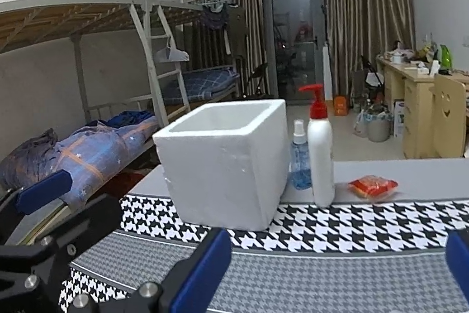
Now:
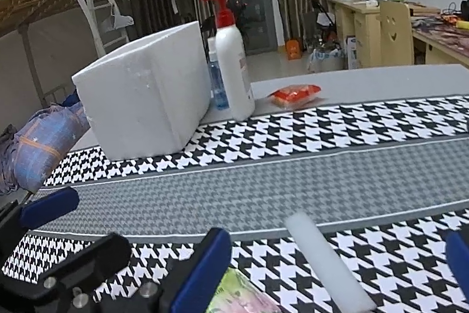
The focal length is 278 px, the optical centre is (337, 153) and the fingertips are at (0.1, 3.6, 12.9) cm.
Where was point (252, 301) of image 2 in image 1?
out of view
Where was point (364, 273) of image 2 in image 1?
out of view
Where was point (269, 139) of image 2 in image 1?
[354, 232]
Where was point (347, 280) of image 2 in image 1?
out of view
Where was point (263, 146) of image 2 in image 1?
[350, 239]
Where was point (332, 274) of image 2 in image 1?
out of view
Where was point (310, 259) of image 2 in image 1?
out of view
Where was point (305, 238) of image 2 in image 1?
out of view
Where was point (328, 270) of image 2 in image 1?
out of view
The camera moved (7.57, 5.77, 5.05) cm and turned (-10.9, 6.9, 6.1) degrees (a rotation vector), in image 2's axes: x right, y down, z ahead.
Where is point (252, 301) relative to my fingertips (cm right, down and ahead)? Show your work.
In image 1: out of view, so can't triangulate
Estimated depth ≈ 16.6 cm
Right of the camera ≈ -5.9 cm
Down from the camera ≈ 10.2 cm
From the fingertips = (right, down, depth) − fingertips = (-5.9, 10.2, 16.6) − (0.1, 3.6, 12.9) = (-6.0, 6.6, 3.7) cm
Between the fingers? no
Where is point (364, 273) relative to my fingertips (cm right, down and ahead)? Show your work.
In image 1: out of view, so can't triangulate
Estimated depth ≈ 19.6 cm
Right of the camera ≈ 2.0 cm
Down from the camera ≈ 9.1 cm
From the fingertips = (right, down, depth) − fingertips = (2.0, 9.1, 19.6) − (0.1, 3.6, 12.9) = (1.9, 5.5, 6.7) cm
Between the fingers? no
